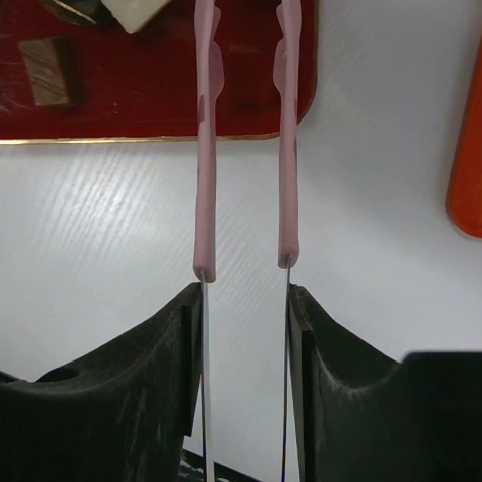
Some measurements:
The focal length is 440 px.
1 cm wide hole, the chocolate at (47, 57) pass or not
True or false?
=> false
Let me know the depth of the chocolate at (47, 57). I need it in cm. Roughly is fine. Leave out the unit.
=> 22
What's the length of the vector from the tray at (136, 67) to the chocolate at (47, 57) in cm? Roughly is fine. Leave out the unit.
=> 4
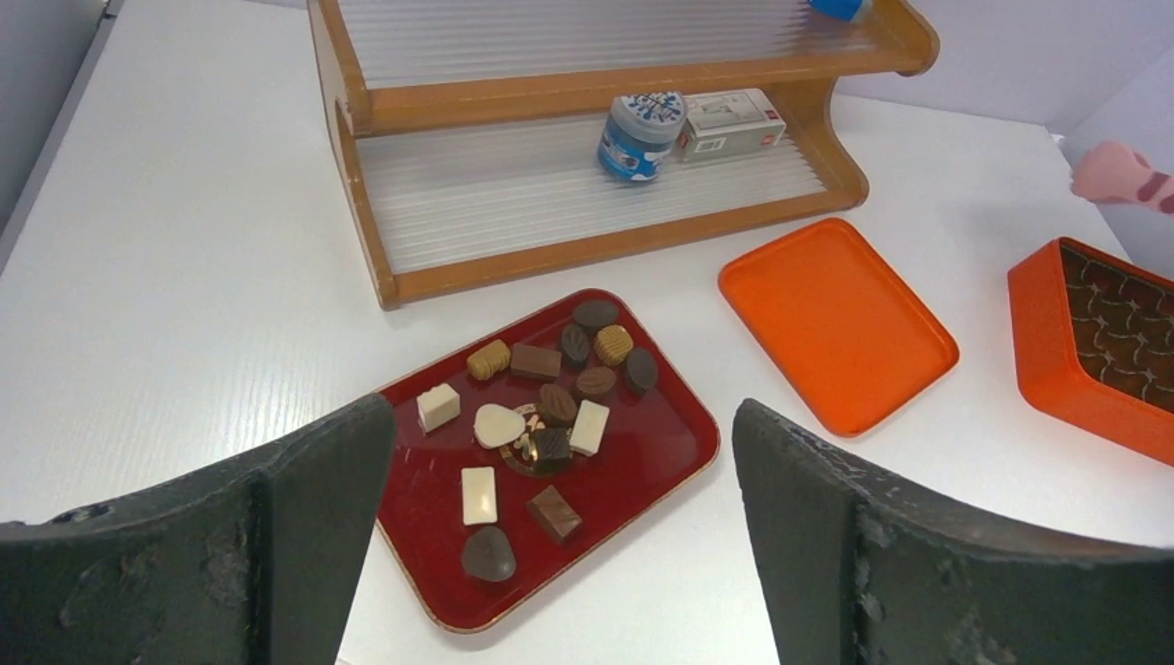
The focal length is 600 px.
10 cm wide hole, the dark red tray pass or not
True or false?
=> false
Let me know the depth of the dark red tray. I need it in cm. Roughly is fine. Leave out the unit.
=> 44
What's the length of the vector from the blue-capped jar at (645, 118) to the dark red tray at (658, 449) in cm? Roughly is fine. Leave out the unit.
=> 27
